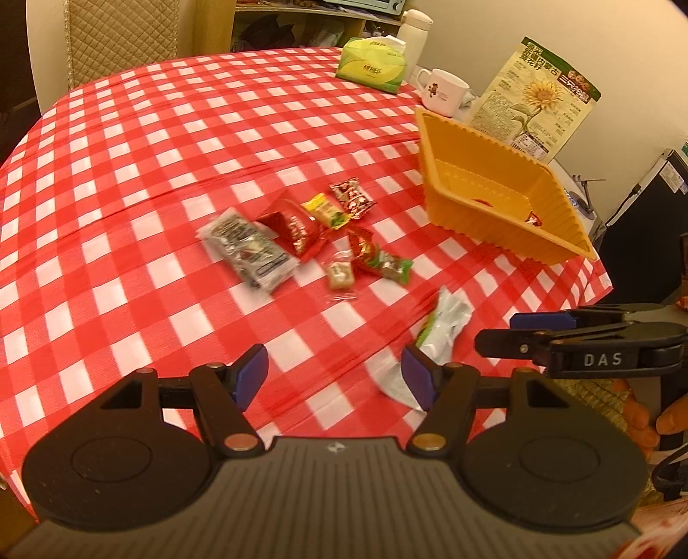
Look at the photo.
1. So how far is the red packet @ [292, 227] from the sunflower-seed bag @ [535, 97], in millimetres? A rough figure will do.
Around 565 mm
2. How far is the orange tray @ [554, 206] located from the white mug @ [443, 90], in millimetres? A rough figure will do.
Around 320 mm
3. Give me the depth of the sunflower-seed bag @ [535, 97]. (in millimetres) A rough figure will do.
Around 474 mm
